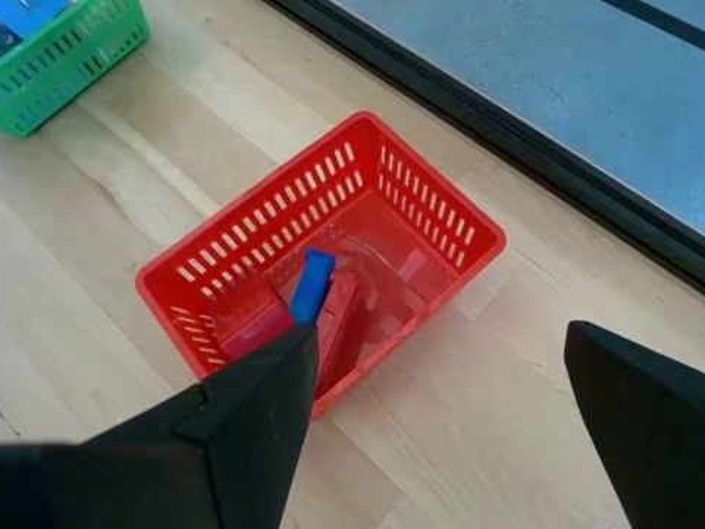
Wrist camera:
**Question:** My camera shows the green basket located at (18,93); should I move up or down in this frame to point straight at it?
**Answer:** Up.

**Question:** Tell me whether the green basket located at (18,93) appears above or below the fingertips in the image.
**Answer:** Above.

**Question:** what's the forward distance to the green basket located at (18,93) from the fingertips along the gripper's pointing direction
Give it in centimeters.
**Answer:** 23.6 cm.

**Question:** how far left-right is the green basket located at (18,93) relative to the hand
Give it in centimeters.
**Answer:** Left by 26.7 cm.

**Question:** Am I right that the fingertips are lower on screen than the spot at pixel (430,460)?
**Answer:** No.

